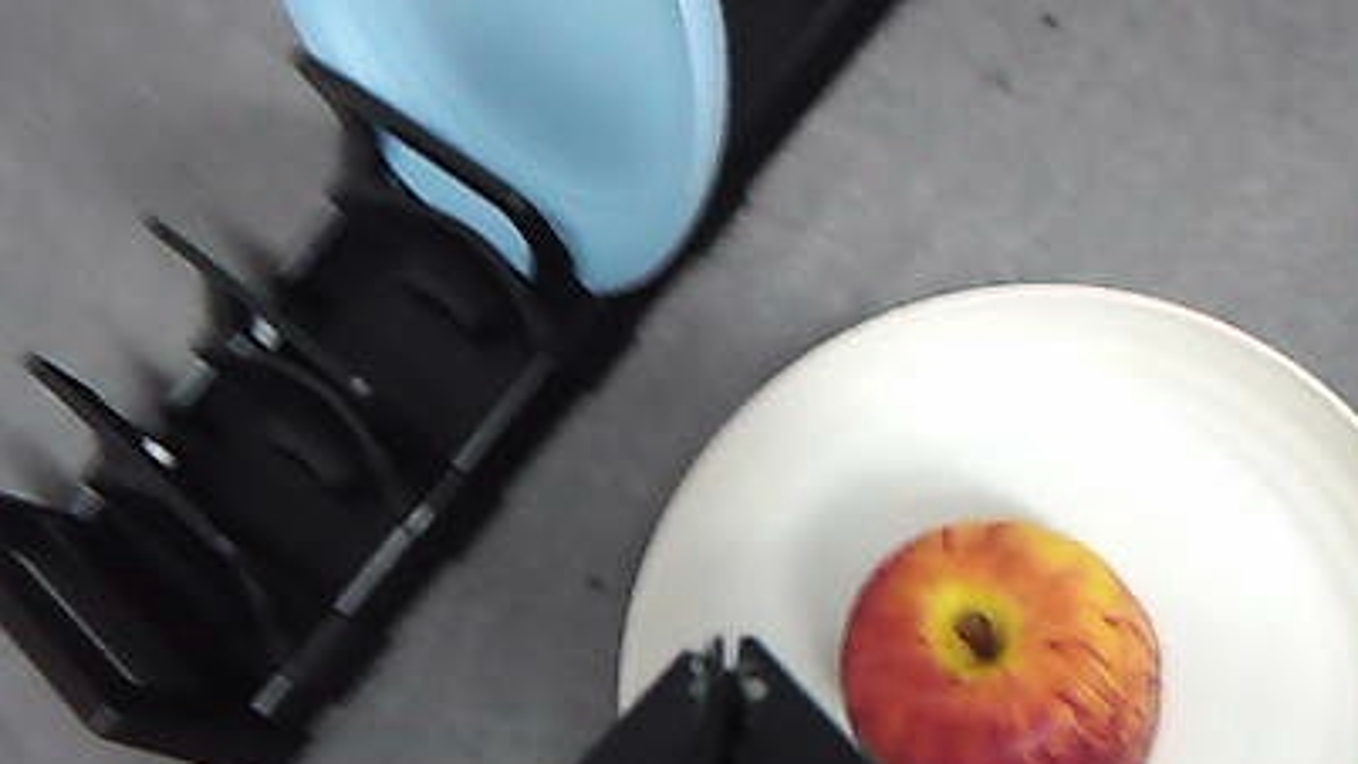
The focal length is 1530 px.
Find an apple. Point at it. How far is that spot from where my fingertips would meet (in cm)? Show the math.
Where the fingertips would meet: at (724, 691), depth ≈ 13.3 cm
Apple: at (994, 647), depth ≈ 33.2 cm
Forward = object depth − fingertip depth = 33.2 − 13.3 = 19.9 cm
Right of the fingertips ≈ 5.8 cm
Down from the fingertips ≈ 3.1 cm
Distance = √(forward² + right² + down²) = √(19.9² + 5.8² + 3.1²) = 21.0 cm
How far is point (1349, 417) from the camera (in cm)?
37.1
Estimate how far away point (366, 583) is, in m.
0.444
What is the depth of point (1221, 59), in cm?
44.4
